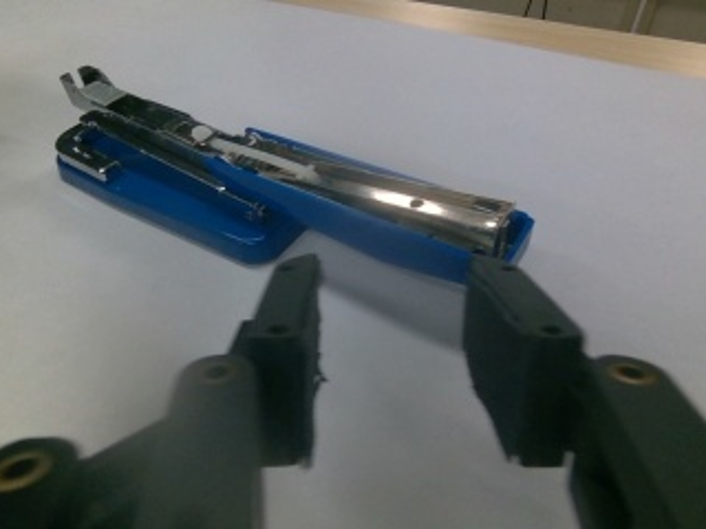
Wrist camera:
1. Tell me the distance from the viewpoint to the point at column 550, row 84. Use m.
About 0.25 m
2. Which one's nearer, the stapler at column 292, row 188 or the point at column 515, row 278?
The point at column 515, row 278
3. Say how far the point at column 460, row 503 is from the stapler at column 292, row 188. Use m.
About 0.10 m
4. Identify whichever of the point at column 460, row 503 and the point at column 477, row 62 lies farther from the camera.
The point at column 477, row 62
5. what is distance of the point at column 464, row 208 to the camera
Use m.
About 0.13 m
6. Estimate how far from the lens the point at column 596, row 314 is. Use m.
About 0.15 m
